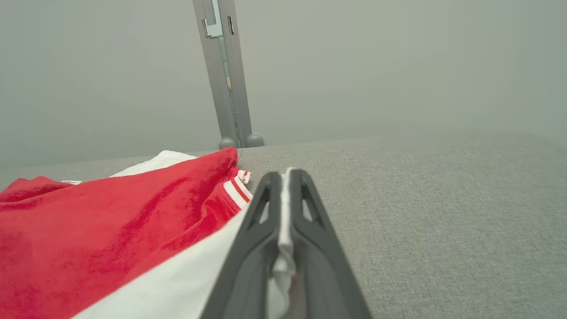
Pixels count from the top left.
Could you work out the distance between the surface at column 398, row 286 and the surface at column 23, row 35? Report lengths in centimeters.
80.0 cm.
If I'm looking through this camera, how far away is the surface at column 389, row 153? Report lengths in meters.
0.412 m.
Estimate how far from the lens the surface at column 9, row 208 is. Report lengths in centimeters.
27.6 cm.
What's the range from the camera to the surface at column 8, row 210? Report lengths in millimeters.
274 mm.
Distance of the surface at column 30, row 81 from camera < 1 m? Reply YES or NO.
YES.
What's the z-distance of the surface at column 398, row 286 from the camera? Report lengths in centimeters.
23.9 cm.
